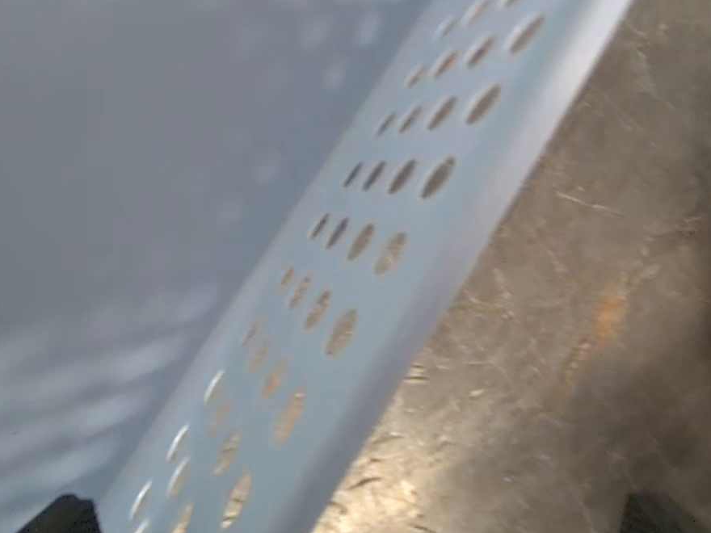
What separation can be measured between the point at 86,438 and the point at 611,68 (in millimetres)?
192

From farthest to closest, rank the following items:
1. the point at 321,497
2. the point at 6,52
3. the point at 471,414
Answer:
the point at 471,414, the point at 6,52, the point at 321,497

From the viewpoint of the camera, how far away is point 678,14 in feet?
0.610

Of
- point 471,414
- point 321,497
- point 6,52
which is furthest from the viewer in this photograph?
point 471,414

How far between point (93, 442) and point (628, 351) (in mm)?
171

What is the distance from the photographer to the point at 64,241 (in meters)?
0.139

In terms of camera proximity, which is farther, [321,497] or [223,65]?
[223,65]

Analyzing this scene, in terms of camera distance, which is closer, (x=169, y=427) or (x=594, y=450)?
(x=169, y=427)

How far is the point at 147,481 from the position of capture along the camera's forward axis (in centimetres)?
13.2

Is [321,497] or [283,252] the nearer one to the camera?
[321,497]

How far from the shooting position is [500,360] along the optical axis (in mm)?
176

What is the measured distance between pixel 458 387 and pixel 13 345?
0.409 ft

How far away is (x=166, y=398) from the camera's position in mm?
151

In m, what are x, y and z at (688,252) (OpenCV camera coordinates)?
(0.119, -0.005, 0.196)

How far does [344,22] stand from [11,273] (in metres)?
0.109

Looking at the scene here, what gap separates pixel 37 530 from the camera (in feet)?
0.282

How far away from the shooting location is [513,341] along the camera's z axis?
0.177m

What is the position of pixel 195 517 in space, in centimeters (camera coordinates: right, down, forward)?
(-3.0, 4.3, 10.3)

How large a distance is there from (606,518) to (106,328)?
17.4cm

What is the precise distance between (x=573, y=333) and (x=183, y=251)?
0.127m

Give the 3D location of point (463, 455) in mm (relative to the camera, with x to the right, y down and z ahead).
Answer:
(34, 55, 176)

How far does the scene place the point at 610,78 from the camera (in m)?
0.180

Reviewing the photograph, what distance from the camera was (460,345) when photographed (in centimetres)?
17.1
